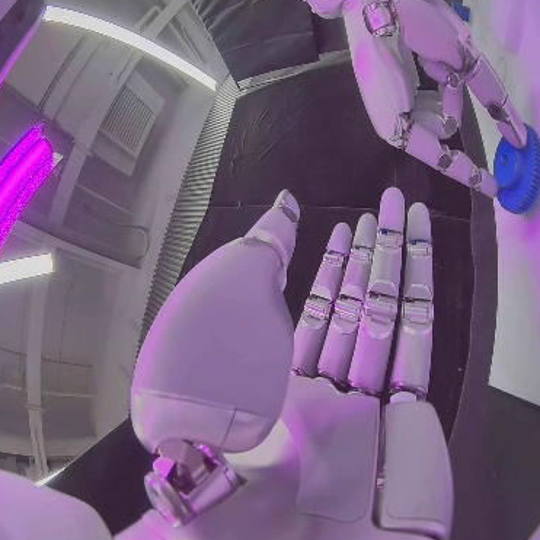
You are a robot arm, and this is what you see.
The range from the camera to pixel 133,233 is 1.64 m.
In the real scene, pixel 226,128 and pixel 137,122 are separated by 1.07 m, point to point.
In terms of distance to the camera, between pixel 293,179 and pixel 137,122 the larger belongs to pixel 137,122.
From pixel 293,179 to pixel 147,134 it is 1.74 m.
